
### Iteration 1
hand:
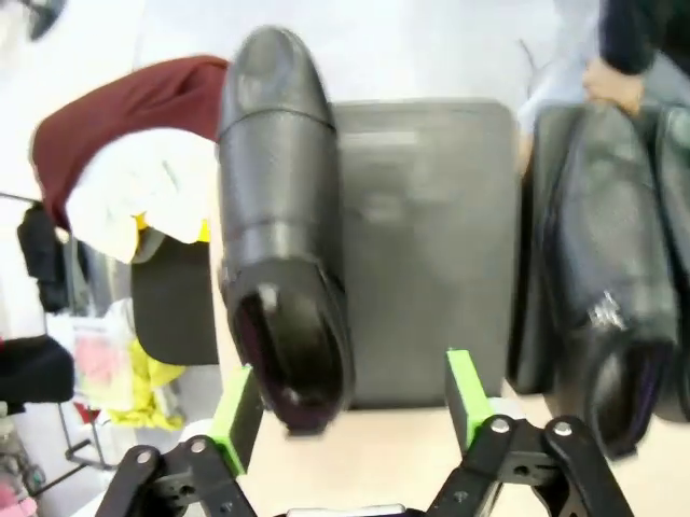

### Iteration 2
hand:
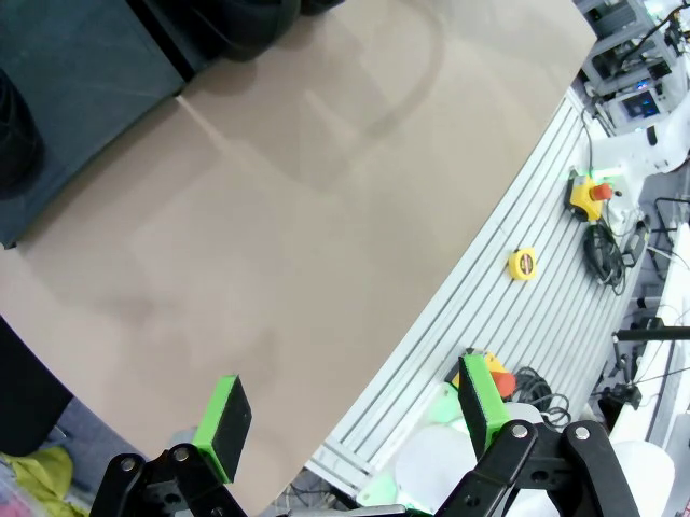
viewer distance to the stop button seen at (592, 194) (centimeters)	72.9
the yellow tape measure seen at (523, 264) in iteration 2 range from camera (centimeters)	68.8
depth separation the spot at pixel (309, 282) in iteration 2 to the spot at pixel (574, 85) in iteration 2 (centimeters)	169.0
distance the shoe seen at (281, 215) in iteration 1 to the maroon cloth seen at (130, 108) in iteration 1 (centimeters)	54.0
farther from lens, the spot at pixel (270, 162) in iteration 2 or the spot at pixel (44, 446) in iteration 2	spot at pixel (44, 446) in iteration 2
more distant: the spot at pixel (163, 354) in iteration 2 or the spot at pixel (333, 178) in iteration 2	spot at pixel (333, 178) in iteration 2
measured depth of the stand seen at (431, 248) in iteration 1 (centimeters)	28.5
